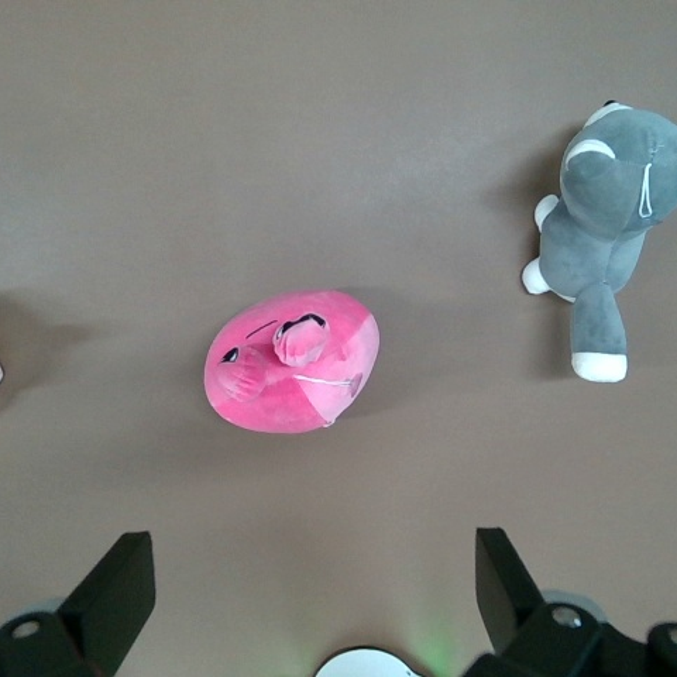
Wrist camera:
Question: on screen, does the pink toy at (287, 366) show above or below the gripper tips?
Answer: Above

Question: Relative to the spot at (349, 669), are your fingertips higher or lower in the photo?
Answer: Higher

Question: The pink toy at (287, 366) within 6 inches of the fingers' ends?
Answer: No

